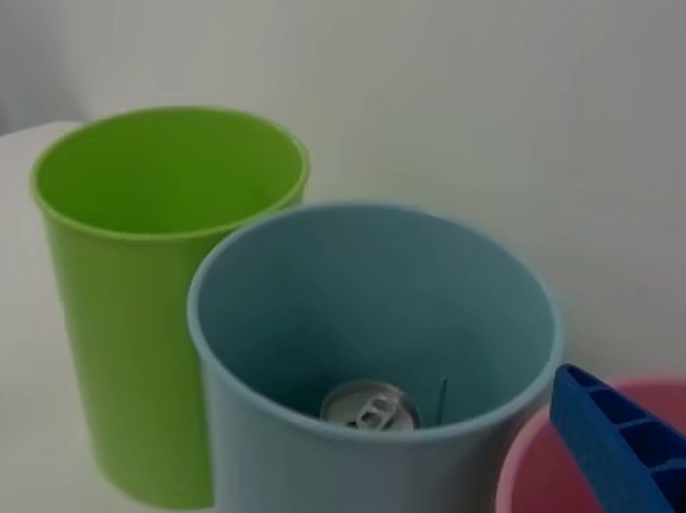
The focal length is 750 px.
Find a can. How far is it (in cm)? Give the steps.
Pixel: (351, 404)
Opposite edges: (323, 406), (414, 406)
Apparent size = 414 - 323 = 91 px
Real size: about 5.2 cm
Distance = focal length * real size / apparent size = 750 * 5.2 / 91 = 42.9 cm
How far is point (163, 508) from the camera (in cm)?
48.9
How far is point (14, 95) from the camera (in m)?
1.275
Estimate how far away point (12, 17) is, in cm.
116.3
